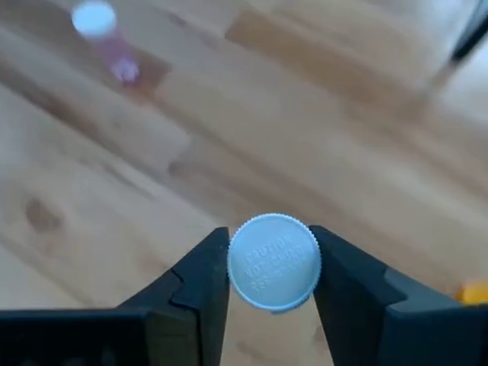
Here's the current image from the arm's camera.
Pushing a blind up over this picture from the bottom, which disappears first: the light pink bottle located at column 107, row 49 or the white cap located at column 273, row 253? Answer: the white cap
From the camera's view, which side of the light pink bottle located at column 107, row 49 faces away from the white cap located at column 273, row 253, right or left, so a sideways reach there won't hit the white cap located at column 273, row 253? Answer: left
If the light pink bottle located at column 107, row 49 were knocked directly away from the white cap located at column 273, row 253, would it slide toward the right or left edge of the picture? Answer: left
